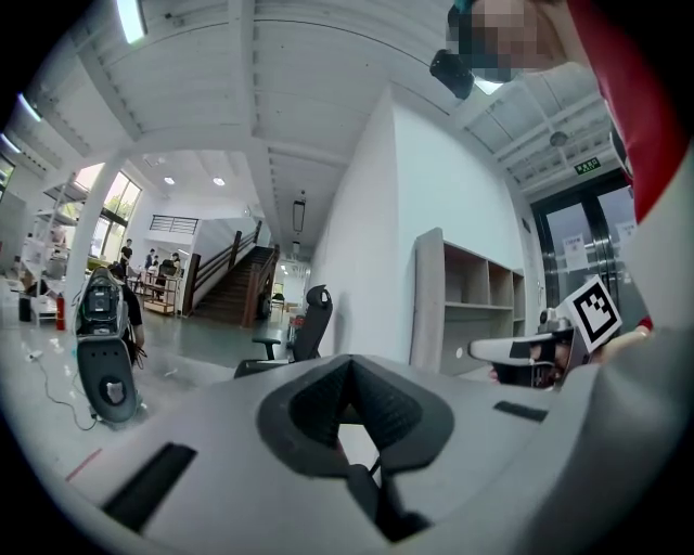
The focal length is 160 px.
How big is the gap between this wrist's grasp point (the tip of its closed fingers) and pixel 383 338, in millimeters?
556

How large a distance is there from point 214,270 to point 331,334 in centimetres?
346.6

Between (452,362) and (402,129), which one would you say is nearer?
(452,362)

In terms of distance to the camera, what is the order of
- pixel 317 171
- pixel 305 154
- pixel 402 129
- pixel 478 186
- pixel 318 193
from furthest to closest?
pixel 318 193
pixel 317 171
pixel 305 154
pixel 478 186
pixel 402 129

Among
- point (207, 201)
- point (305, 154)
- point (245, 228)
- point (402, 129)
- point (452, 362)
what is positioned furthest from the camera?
point (245, 228)

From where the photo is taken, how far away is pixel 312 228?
12.118 ft

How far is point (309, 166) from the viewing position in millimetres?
1945

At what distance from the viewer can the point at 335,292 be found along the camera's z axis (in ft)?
4.92

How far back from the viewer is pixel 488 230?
0.83 meters

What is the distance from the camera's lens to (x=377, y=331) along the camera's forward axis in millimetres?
661

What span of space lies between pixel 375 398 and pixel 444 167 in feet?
3.69

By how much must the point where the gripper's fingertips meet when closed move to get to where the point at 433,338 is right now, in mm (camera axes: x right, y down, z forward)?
(259, 143, 356)

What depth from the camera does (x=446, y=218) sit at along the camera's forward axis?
68.6 centimetres

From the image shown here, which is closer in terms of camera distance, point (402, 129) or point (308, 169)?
point (402, 129)

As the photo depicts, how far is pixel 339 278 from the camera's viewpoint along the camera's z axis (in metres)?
1.40

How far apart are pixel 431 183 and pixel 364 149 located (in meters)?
0.88

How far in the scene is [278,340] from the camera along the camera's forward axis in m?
1.24

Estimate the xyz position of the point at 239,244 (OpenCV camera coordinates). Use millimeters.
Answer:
(-3208, -954, 4215)

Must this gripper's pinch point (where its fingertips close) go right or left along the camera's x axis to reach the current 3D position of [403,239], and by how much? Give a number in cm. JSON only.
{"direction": "right", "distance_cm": 20.1}

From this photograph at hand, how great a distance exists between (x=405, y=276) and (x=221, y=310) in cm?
355.6

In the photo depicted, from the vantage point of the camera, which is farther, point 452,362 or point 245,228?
point 245,228

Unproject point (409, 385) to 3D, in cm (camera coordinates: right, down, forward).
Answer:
(2.9, 5.1, 6.7)

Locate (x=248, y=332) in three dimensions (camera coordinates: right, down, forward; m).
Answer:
(-1.689, 0.937, 2.436)

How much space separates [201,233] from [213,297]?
137.3 cm

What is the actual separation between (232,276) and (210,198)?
2.18 m

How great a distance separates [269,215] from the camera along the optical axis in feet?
9.89

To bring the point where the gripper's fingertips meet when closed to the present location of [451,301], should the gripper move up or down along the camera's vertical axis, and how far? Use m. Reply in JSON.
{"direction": "down", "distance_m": 0.059}
